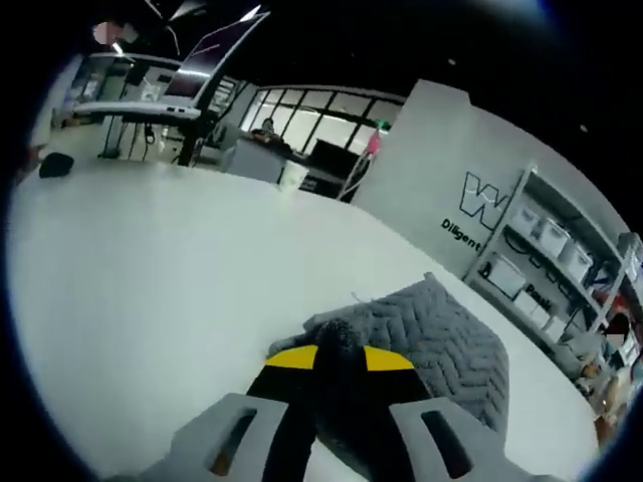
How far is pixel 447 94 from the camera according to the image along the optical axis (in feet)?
6.159

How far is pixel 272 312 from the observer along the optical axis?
181mm

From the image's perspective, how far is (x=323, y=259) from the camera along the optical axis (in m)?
0.334

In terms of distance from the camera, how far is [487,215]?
191.0 centimetres

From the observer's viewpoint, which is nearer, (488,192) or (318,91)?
(488,192)

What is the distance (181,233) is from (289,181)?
40.6 cm

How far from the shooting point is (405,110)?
7.278ft

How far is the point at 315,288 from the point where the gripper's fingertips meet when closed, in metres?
0.128

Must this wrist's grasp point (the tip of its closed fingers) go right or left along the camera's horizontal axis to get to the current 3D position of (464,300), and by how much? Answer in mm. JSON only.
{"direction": "right", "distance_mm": 373}

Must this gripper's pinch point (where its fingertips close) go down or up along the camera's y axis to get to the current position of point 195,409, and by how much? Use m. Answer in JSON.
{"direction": "down", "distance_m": 0.032}

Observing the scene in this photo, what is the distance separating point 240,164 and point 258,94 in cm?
444.5

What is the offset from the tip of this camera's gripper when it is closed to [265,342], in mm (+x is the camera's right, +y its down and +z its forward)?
(-64, 15, 21)

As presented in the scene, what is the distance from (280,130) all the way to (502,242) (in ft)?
17.090

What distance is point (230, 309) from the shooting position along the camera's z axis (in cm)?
15.8

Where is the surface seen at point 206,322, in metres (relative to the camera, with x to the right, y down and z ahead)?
(-0.095, 0.053, 0.133)

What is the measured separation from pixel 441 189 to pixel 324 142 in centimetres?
257.4

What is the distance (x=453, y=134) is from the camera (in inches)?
78.48

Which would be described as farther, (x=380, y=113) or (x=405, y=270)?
(x=380, y=113)

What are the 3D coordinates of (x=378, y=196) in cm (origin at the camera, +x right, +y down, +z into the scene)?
(57.3, -70.8, 262.6)

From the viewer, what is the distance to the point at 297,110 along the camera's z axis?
14.118 feet

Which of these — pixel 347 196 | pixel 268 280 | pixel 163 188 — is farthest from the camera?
pixel 347 196

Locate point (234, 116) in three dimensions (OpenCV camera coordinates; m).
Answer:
(-2.817, -3.846, 4.706)

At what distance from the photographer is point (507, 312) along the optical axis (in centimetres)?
167.8

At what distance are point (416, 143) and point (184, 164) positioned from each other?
8.406 ft

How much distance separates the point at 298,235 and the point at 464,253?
232.2cm

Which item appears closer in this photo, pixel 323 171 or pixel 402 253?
pixel 402 253

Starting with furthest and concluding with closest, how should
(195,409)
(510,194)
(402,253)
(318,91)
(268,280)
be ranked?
(318,91), (510,194), (402,253), (268,280), (195,409)
